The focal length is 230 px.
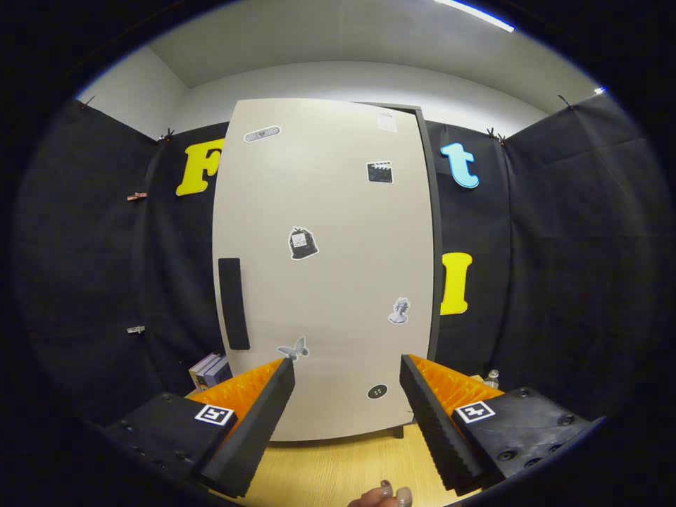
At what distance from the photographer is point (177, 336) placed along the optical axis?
750mm

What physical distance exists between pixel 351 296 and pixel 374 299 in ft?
0.108

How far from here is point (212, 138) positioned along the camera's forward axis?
0.797 m

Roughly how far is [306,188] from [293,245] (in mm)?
83

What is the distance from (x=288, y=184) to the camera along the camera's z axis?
0.267 meters

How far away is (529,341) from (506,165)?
914 millimetres

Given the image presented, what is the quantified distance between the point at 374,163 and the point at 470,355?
0.999 metres

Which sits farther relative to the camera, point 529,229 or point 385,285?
point 529,229

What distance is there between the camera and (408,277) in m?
0.308

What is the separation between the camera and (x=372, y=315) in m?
0.292

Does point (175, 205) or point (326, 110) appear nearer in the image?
point (326, 110)

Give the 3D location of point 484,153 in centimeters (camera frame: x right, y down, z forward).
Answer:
(65.5, -53.3, 80.4)

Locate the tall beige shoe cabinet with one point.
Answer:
(321, 267)

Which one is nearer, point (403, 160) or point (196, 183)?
point (403, 160)

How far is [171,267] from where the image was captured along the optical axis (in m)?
0.777

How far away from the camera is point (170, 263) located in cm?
77.9

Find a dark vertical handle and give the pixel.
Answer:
(233,303)

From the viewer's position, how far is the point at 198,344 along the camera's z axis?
2.519 feet

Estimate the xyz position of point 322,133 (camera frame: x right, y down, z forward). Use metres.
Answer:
(-0.023, -0.192, 0.281)

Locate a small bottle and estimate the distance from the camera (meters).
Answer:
(491, 379), 0.399 meters
